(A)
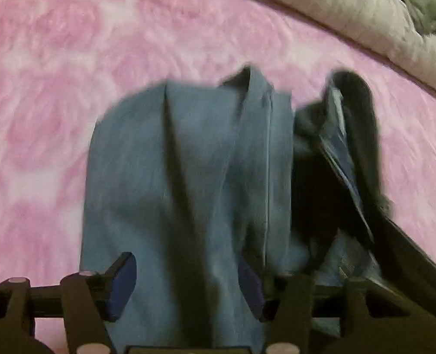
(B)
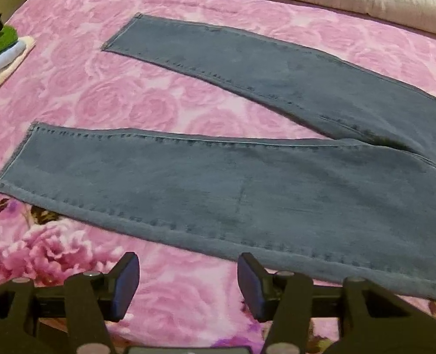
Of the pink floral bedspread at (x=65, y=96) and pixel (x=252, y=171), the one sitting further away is the pink floral bedspread at (x=65, y=96).
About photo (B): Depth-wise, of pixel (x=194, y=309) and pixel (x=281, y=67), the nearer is pixel (x=194, y=309).
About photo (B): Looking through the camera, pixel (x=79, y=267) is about 41 cm away.
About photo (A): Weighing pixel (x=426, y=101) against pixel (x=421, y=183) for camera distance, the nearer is pixel (x=421, y=183).
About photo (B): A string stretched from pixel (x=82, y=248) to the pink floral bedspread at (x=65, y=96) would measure 36 cm.
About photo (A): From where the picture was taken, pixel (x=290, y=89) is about 41 cm away.
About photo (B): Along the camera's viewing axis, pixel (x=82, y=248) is 43 cm out.
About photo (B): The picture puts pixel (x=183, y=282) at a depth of 41 cm.
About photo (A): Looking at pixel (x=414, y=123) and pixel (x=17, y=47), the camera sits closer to pixel (x=17, y=47).
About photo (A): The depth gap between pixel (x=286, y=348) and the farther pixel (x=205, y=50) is 33 cm.
